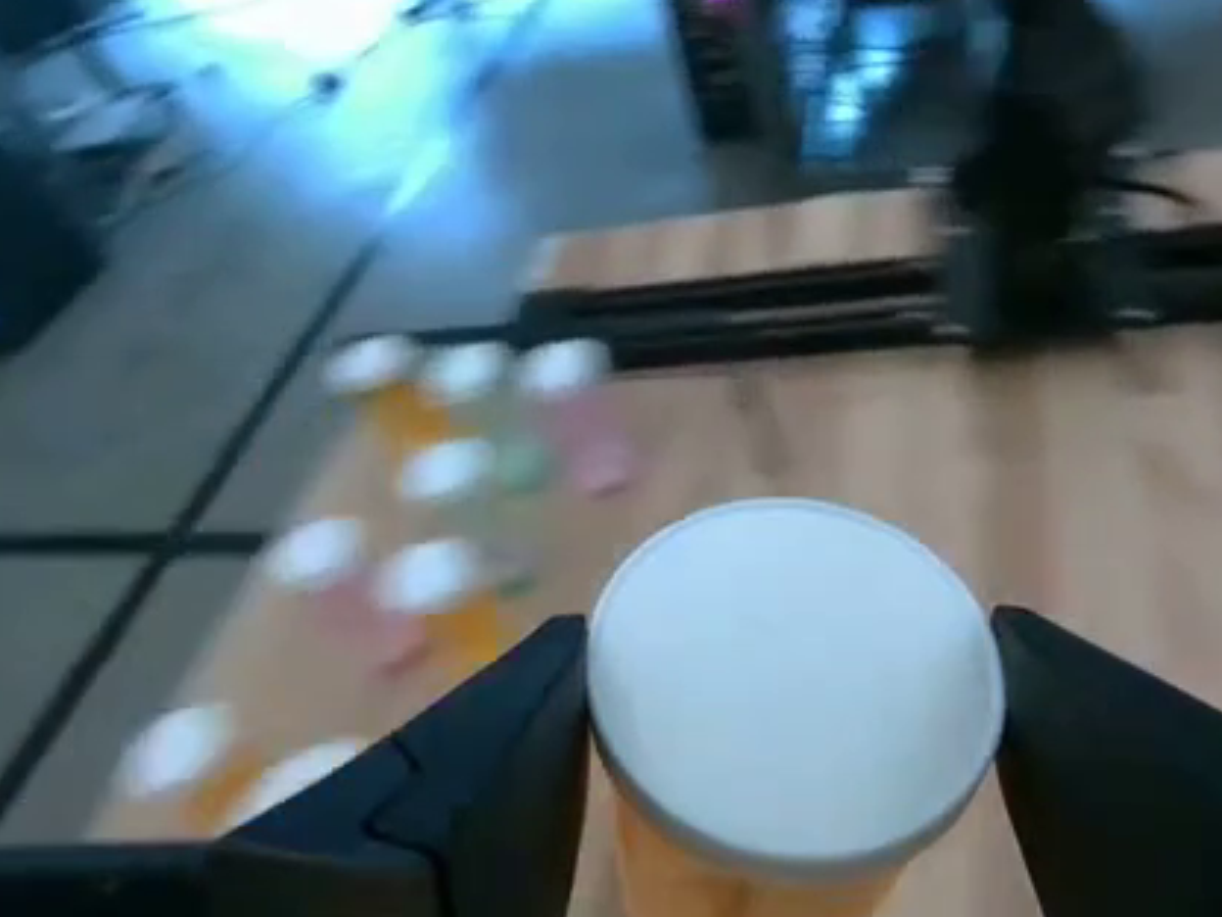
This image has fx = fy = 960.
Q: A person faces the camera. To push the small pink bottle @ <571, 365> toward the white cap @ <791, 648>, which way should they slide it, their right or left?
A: Left
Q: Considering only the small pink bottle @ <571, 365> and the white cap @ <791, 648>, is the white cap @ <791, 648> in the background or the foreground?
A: The foreground
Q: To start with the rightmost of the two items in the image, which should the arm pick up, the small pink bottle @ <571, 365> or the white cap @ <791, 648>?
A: The white cap
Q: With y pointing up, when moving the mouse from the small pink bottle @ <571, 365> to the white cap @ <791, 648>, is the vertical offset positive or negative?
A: Negative
